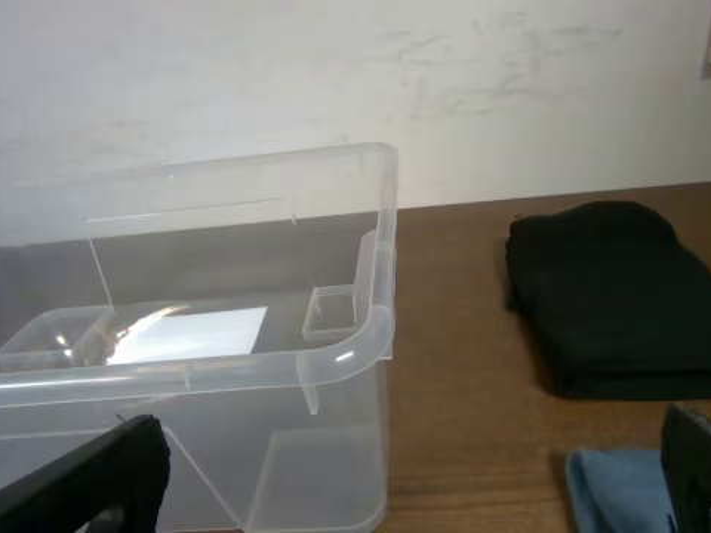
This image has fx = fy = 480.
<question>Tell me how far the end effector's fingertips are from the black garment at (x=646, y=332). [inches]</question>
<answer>approx 11.1 in</answer>
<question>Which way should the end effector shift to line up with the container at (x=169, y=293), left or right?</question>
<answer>Pretty sure it's left.</answer>
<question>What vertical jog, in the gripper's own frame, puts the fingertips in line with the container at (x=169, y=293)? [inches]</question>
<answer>It's 6.1 in down in the gripper's frame.</answer>
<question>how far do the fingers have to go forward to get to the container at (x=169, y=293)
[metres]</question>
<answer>0.352 m from the fingertips.</answer>
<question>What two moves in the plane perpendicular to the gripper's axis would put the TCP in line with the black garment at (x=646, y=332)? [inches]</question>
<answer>You'd move 6.6 in right and 4.1 in down.</answer>
